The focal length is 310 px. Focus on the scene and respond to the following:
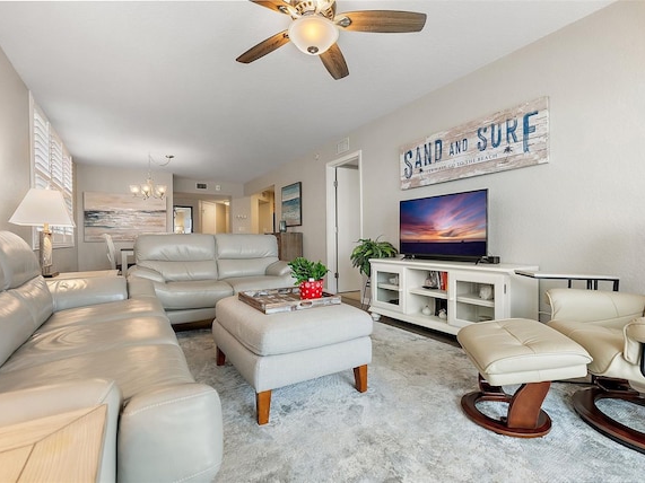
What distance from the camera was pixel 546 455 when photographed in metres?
1.27

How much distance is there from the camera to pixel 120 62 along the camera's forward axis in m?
2.65

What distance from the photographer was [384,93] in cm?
328

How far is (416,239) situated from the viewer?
322 centimetres

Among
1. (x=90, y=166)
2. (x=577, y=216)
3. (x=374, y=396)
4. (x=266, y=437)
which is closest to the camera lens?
(x=266, y=437)

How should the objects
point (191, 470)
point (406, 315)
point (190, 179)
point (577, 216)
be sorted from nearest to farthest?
1. point (191, 470)
2. point (577, 216)
3. point (406, 315)
4. point (190, 179)

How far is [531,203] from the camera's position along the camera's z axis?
2.48 metres

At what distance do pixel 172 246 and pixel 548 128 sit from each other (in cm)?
383

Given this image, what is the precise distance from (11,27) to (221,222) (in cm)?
822

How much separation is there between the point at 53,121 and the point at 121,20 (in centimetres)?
269

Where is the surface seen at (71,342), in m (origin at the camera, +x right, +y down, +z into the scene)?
(-1.12, 0.45, 1.37)

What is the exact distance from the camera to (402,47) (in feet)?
8.10

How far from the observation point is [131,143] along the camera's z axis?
16.0ft

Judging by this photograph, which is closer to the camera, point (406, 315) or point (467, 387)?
point (467, 387)

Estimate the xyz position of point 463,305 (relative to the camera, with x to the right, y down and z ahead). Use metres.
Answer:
(1.21, 0.55, 2.64)

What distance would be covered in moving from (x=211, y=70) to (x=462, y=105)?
2.37 meters

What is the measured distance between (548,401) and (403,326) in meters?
1.52

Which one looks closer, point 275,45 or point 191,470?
point 191,470

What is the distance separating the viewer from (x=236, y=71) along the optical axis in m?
2.82

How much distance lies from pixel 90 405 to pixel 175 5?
2.37 m

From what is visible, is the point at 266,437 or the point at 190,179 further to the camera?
the point at 190,179

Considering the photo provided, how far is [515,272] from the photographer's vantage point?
2143mm

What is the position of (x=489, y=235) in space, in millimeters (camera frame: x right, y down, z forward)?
(1504, -57, 2778)
